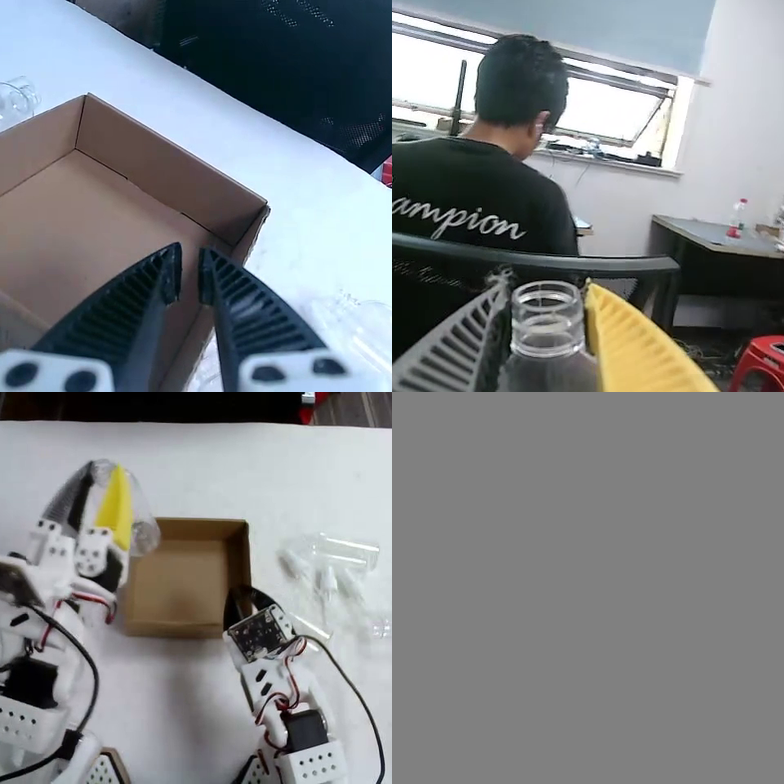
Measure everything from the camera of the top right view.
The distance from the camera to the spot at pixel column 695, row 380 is 0.09 m.
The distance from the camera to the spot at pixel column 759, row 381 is 1.99 m.
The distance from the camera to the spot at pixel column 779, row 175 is 2.94 m.
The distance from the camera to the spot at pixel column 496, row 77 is 0.75 m.
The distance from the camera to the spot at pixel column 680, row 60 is 2.50 m.
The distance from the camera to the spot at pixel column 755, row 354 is 1.95 m.
